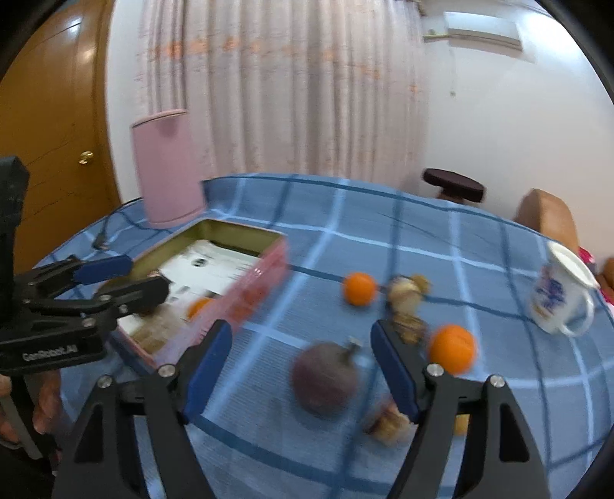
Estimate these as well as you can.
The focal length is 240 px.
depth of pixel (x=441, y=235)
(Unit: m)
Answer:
0.336 m.
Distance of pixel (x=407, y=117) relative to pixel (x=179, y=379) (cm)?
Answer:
~240.7 cm
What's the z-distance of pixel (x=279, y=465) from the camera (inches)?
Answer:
4.5 in, roughly.
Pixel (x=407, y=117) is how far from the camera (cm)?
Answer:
I'd estimate 172.1 cm.
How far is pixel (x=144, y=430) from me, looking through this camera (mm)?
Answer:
117 mm from the camera.
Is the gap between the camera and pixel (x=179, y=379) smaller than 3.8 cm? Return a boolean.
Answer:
False
